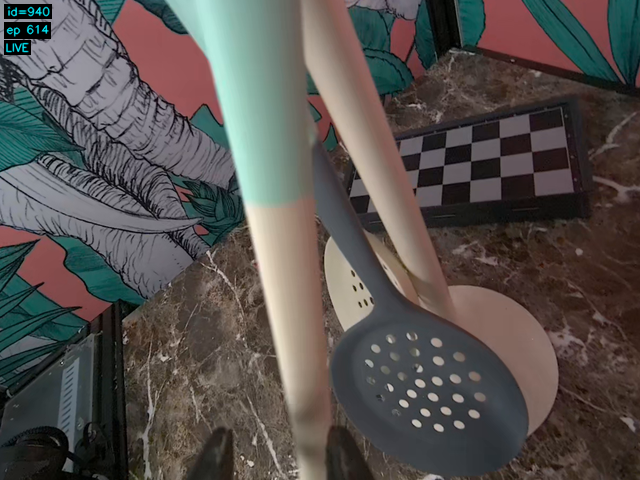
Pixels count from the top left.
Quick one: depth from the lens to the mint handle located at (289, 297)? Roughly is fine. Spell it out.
eight centimetres

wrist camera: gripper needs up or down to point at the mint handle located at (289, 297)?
up

